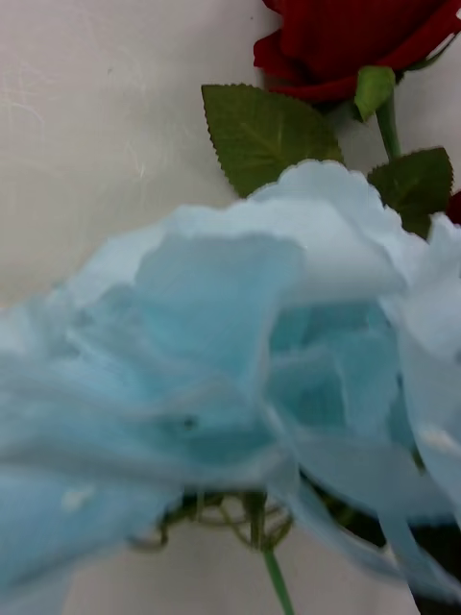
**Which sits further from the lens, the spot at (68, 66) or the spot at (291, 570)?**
The spot at (291, 570)

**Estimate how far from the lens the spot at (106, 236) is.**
~154 mm

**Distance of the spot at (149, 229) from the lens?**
~154 mm

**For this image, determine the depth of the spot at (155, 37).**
~153 mm

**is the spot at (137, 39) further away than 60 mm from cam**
Yes

